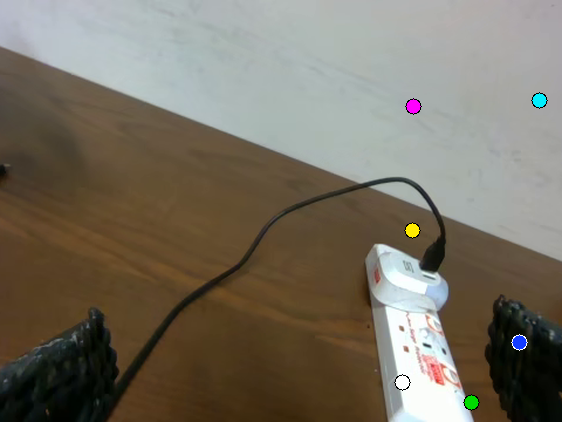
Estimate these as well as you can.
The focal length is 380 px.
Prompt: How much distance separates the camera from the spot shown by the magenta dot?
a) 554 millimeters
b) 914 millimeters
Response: a)

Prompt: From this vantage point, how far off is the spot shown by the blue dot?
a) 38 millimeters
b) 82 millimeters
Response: b)

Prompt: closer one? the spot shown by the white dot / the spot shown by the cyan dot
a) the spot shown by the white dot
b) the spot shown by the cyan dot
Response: a)

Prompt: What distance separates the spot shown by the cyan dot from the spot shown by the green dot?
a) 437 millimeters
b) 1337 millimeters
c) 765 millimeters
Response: a)

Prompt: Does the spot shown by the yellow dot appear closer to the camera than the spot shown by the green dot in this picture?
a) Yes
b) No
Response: b)

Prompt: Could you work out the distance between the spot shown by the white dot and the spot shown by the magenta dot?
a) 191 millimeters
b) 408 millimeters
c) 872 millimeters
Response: b)

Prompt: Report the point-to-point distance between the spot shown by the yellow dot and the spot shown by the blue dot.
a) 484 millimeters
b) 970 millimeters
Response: a)

